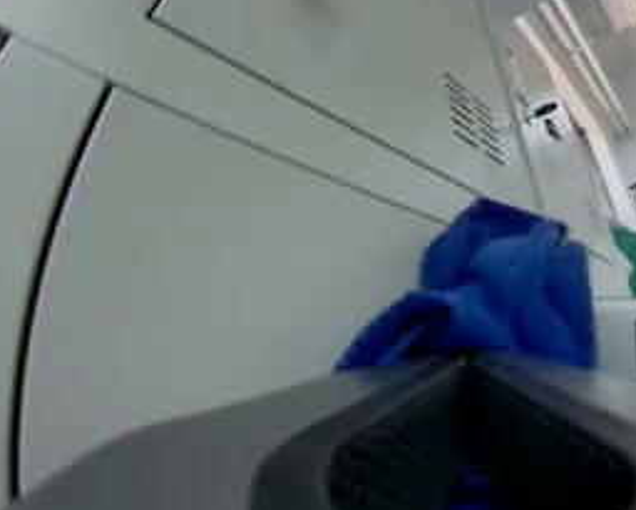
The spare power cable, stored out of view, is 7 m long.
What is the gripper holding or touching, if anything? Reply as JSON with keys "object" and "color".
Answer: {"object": "cloth", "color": "blue"}
The point at (x=247, y=215) and the point at (x=619, y=63): how much farther off is the second one? Measure in centimeters. Number only.
Answer: 372
The point at (x=197, y=3) is how far from the camera? Measure in centimeters. Number only.
Answer: 12
Which of the point at (x=376, y=110) or the point at (x=627, y=177) is the shorter distance from the camera?
Answer: point at (x=376, y=110)
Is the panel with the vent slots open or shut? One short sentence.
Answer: The panel with the vent slots looks shut.
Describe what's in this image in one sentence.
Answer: A wrist-camera view of a dark gripper with a crumpled blue cloth at its jaws, next to pale metal cabinet or locker panels, one with vent slots.
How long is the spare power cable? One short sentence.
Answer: The spare power cable is 7 m long.
The door near (x=204, y=255) — depth? Measure in centimeters. Number only.
Answer: 11
